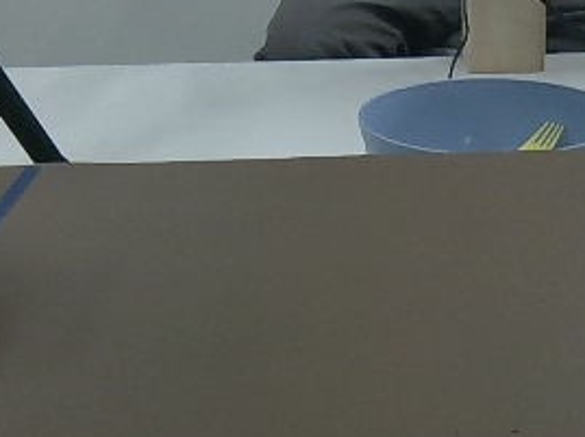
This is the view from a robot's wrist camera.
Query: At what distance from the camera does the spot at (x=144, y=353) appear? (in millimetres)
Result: About 442 mm from the camera.
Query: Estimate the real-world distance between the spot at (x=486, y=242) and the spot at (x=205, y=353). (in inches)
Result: I get 6.7 in.
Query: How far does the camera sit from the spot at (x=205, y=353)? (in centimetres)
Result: It's about 43.8 cm away.
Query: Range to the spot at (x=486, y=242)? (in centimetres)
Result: 52.6 cm from the camera.
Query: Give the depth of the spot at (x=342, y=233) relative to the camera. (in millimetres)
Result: It's about 548 mm away.
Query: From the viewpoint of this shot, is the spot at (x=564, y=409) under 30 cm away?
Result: Nope.
